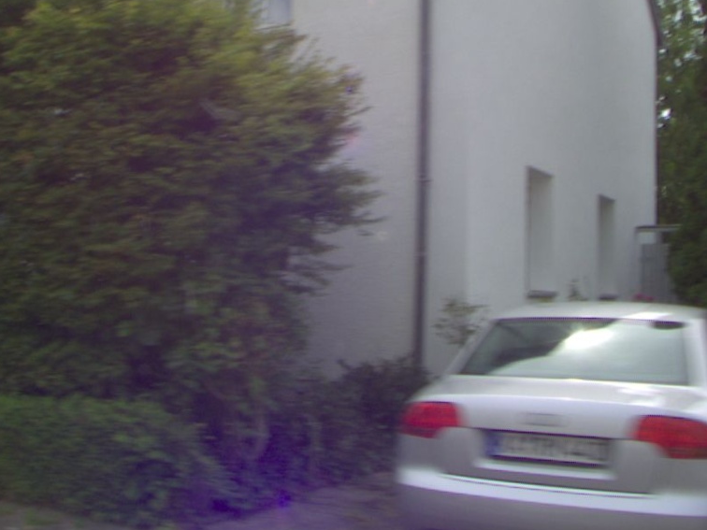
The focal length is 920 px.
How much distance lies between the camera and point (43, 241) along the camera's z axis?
244 inches

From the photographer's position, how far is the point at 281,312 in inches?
247

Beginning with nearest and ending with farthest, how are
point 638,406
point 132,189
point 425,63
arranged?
1. point 638,406
2. point 132,189
3. point 425,63

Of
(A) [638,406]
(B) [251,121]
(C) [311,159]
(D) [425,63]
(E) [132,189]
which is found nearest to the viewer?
(A) [638,406]

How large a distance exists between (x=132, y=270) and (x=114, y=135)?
898mm

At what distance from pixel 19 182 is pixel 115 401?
158cm

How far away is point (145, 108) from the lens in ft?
21.9

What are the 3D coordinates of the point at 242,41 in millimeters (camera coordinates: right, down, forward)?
(-809, -1552, 6591)

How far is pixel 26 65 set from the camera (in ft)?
21.9

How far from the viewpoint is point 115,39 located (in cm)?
640

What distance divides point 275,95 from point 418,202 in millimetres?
3120

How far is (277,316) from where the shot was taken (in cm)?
646

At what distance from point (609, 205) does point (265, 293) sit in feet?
30.5

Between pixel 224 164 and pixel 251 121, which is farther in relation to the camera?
pixel 224 164

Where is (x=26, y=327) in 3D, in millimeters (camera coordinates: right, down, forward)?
(-2362, 432, 6498)

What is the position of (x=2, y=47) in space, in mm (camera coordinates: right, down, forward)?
(-2662, -1582, 6802)

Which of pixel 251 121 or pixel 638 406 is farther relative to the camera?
pixel 251 121

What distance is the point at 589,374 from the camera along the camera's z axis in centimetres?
458

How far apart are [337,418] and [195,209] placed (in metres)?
2.14

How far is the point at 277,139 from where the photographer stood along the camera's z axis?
6597mm

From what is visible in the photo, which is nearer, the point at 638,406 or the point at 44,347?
the point at 638,406

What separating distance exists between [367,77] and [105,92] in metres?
3.62

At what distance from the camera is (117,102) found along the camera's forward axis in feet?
22.2
